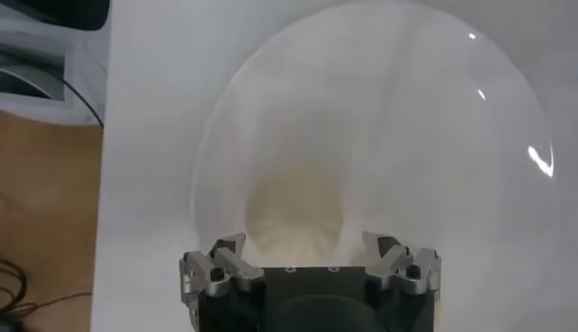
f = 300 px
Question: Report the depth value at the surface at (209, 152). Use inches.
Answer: 8.9 inches, roughly.

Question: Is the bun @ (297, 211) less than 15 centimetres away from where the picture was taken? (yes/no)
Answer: no

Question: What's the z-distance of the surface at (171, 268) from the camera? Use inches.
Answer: Somewhere near 9.5 inches.

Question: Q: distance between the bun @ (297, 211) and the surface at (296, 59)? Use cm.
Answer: approx 12.1 centimetres

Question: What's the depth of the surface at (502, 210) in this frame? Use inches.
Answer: About 10.7 inches from the camera.

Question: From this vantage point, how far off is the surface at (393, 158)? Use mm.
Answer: It's roughly 257 millimetres from the lens.

